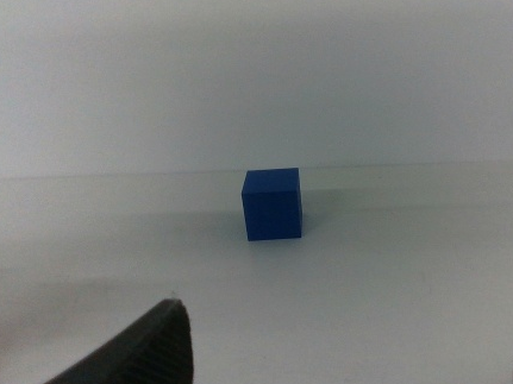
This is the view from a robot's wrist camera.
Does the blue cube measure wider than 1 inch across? yep
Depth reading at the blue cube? 19.3 inches
